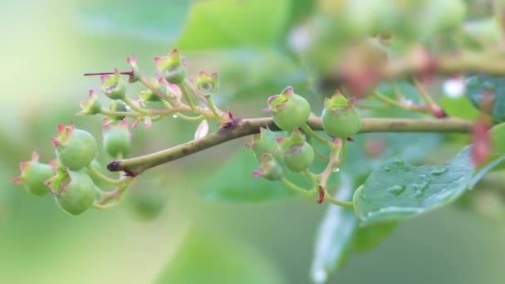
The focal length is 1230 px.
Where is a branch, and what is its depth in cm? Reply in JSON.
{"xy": [269, 122], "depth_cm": 21.9}
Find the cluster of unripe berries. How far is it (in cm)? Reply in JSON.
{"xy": [73, 167], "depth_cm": 21.7}
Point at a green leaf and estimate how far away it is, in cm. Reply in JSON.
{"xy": [411, 188], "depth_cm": 21.1}
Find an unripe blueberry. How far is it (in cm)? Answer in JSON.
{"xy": [72, 190], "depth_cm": 21.5}
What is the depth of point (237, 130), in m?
0.215
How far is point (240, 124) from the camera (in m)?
0.216
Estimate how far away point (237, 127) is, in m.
0.215
